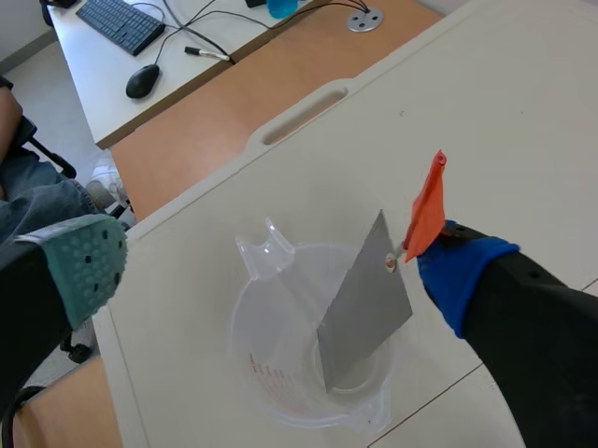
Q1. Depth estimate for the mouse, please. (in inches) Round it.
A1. 32

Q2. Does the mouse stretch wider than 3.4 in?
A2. nope

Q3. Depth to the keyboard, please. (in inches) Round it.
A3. 38

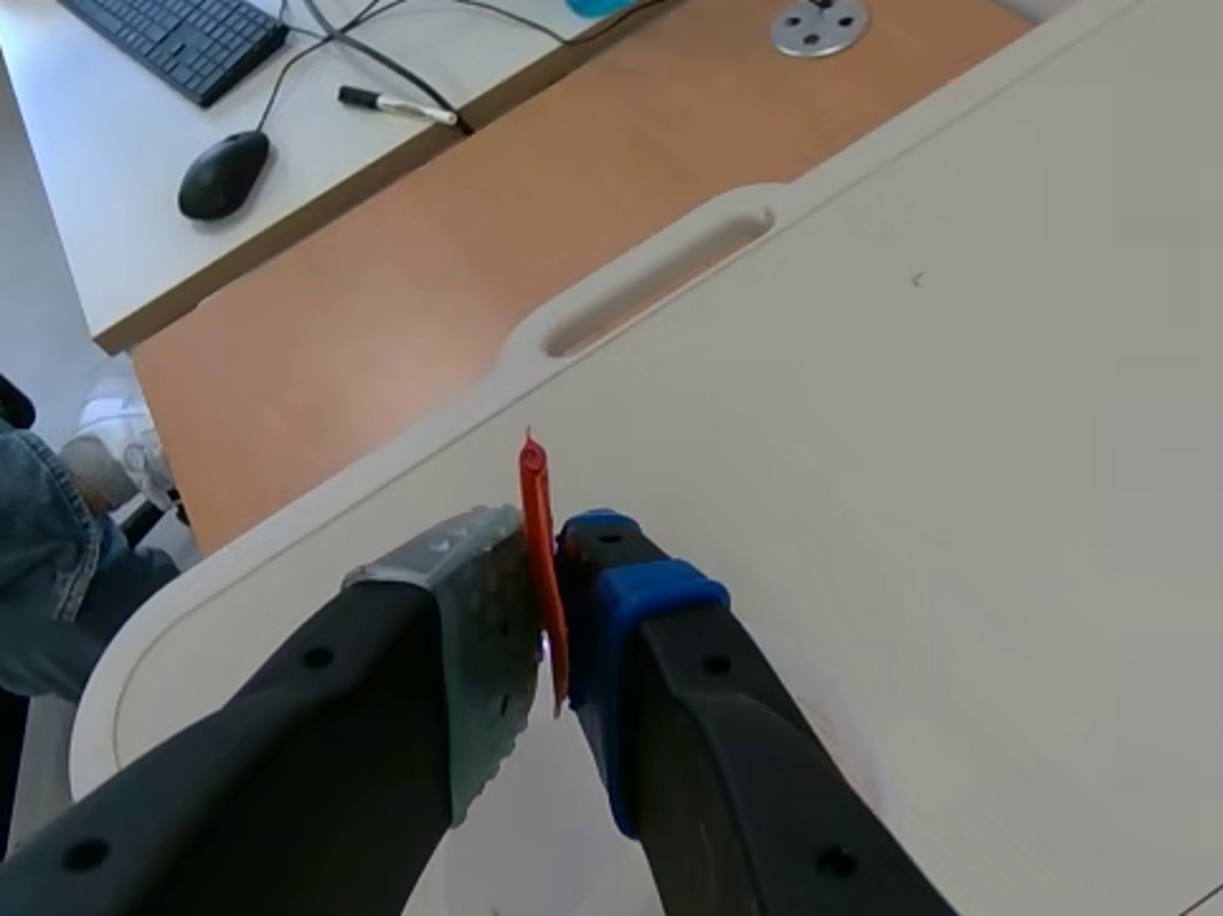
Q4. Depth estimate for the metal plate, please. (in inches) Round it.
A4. 30

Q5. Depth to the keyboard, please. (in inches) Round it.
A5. 39

